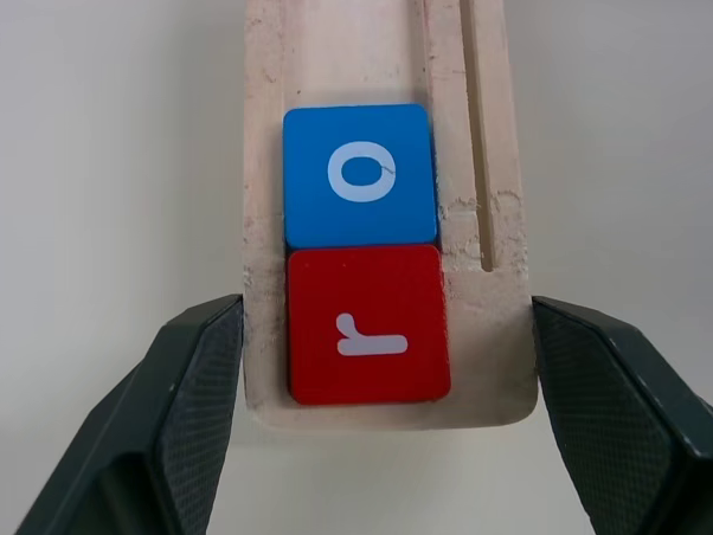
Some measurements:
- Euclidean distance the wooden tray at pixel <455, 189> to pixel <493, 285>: 2.2 centimeters
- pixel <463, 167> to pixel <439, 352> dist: 4.1 centimeters
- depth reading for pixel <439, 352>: 8.9 centimeters
